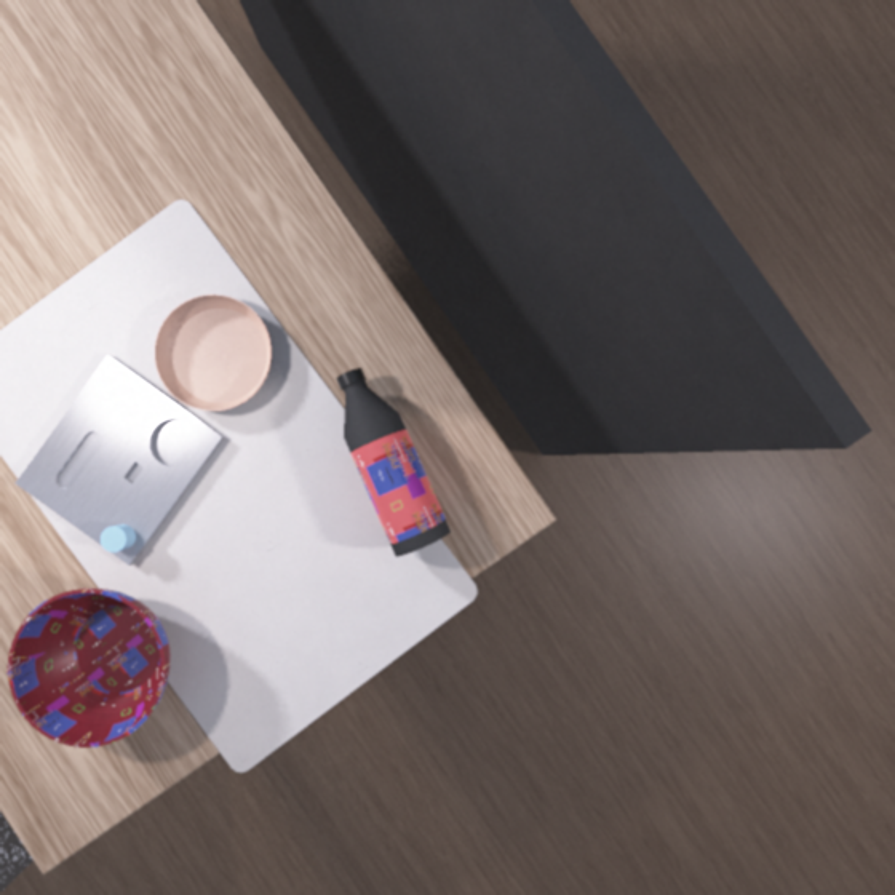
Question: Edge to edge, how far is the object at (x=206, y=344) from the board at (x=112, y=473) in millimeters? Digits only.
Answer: 9

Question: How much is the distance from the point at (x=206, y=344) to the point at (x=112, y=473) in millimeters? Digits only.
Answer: 176

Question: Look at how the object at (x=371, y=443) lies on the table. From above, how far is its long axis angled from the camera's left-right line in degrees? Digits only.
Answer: 66

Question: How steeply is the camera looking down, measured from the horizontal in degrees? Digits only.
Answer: 89

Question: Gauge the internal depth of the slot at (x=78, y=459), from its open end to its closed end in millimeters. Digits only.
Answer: 4

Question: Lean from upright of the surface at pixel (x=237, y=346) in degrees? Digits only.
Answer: 90

